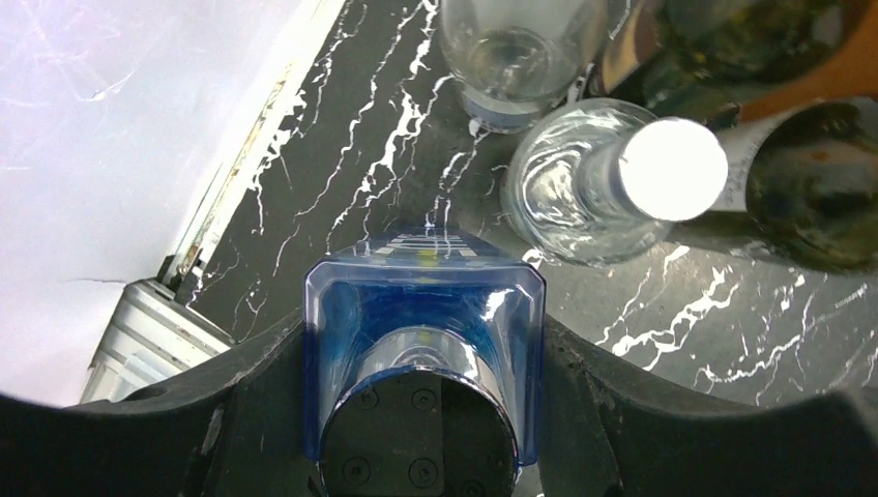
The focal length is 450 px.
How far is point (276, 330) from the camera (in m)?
0.110
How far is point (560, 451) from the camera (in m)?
0.097
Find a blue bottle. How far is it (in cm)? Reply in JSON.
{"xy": [425, 302], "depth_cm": 11.0}
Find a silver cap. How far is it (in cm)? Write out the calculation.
Location: (672, 157)
Edge pixels: (630, 198), (717, 140)
Span in pixels = sqrt((717 - 630)^2 + (198 - 140)^2) = 105 px
Real span ≈ 3.2 cm
Distance = focal length * real span / span in pixels = 450 * 3.2 / 105 = 13.7 cm
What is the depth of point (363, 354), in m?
0.102
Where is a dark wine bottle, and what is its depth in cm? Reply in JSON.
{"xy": [796, 202], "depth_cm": 18.1}
